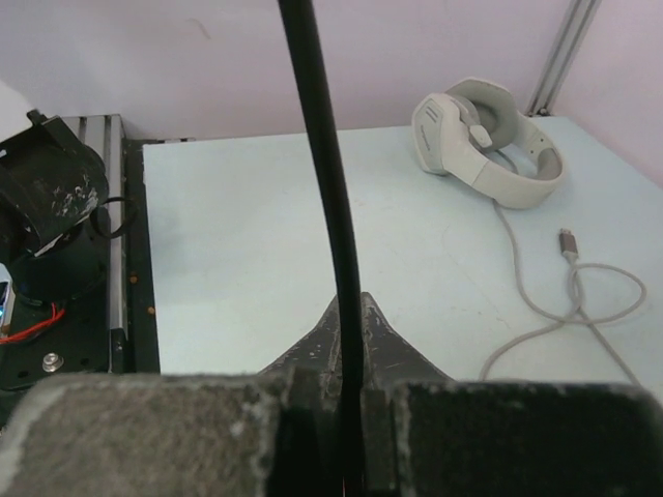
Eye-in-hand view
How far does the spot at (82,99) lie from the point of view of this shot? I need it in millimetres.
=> About 601 millimetres from the camera.
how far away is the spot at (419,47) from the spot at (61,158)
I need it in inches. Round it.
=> About 22 inches, straight-line.
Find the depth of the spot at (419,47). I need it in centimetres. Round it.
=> Somewhere near 69 centimetres.
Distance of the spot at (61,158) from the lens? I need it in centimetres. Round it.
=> Roughly 32 centimetres from the viewpoint.
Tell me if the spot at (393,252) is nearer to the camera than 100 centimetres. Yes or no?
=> yes
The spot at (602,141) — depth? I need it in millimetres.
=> The depth is 726 millimetres.
